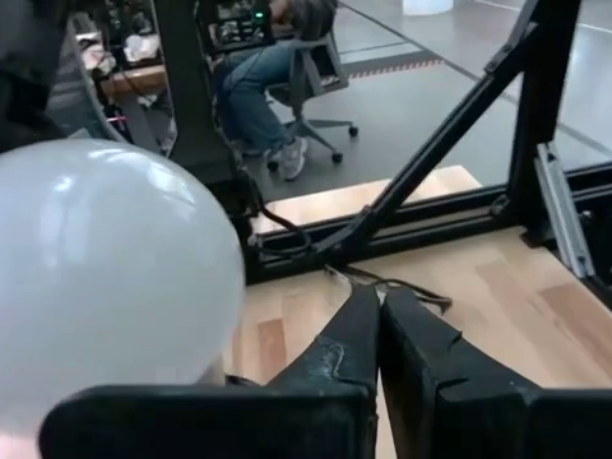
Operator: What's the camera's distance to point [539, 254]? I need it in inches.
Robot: About 18.0 inches.
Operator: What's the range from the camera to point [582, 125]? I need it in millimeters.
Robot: About 2360 millimeters.
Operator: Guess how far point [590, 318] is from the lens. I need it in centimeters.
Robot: About 37.4 centimeters.
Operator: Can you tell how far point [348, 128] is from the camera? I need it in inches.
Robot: About 111.2 inches.
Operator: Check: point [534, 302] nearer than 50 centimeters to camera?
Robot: Yes.
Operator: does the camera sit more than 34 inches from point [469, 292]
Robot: No.
